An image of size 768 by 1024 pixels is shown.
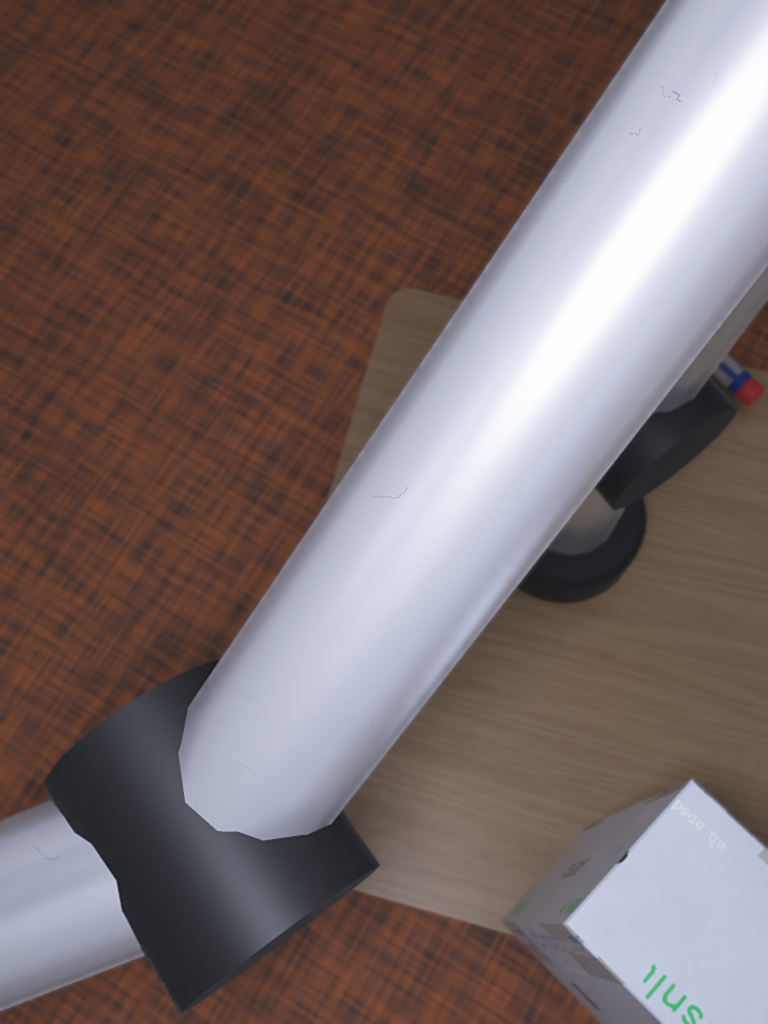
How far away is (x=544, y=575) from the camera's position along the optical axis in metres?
0.565

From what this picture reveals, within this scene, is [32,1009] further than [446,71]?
No

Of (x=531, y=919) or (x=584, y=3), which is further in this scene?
(x=584, y=3)

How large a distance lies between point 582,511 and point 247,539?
0.189 meters

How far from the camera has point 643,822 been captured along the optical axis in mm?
382

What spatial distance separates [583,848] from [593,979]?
84 millimetres

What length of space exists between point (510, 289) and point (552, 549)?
1.156 ft

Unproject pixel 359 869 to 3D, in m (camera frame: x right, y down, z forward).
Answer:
(-0.006, 0.086, 0.279)

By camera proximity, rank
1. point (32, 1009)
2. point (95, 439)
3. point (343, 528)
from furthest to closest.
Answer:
point (95, 439), point (32, 1009), point (343, 528)

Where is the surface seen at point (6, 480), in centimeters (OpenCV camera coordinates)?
(-20.2, -1.7, 62.1)

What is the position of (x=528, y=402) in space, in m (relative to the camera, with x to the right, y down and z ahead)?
(0.028, -0.021, 0.223)

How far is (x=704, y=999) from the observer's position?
34.3 cm

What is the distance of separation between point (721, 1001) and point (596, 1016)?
0.194 meters

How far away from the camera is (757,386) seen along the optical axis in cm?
62.0

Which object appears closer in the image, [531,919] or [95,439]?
[531,919]

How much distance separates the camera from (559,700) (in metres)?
0.579

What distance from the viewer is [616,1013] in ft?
1.416

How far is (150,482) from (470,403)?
0.417m

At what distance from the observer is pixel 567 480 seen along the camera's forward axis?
0.765 ft

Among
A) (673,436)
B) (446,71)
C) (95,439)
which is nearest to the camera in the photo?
(673,436)

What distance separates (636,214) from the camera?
0.210m

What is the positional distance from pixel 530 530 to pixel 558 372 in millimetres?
35

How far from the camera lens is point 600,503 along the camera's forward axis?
1.629ft
